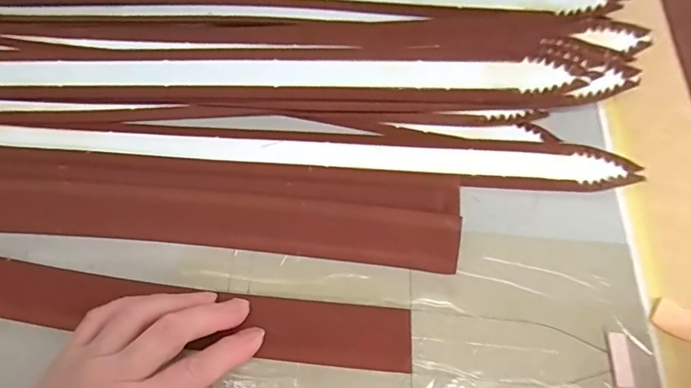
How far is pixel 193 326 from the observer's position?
23.6cm

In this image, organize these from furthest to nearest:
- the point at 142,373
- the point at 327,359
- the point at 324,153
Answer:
1. the point at 324,153
2. the point at 327,359
3. the point at 142,373

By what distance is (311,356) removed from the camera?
26.7 cm

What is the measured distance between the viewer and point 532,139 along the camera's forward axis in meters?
0.338

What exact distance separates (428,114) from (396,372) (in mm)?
175

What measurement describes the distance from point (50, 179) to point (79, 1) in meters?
0.154

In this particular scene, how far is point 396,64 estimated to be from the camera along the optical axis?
1.044 ft

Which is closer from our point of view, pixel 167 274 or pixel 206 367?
pixel 206 367

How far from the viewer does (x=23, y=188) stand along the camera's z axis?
11.21 inches

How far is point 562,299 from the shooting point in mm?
296

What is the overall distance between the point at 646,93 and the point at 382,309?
254 millimetres

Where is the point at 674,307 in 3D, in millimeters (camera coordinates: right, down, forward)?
(192, 67, 299)

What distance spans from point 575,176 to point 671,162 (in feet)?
0.222

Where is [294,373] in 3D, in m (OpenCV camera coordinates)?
(-0.031, 0.105, 0.262)

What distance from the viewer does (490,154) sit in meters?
0.330

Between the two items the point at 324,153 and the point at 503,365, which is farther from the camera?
the point at 324,153

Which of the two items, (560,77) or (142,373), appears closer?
(142,373)

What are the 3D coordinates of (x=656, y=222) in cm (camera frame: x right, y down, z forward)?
(19.7, 1.8, 32.2)

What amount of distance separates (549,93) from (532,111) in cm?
1.8

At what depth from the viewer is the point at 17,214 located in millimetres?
280

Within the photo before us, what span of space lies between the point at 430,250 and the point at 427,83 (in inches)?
4.60

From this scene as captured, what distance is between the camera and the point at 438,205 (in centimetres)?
29.4

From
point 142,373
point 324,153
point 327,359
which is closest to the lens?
point 142,373
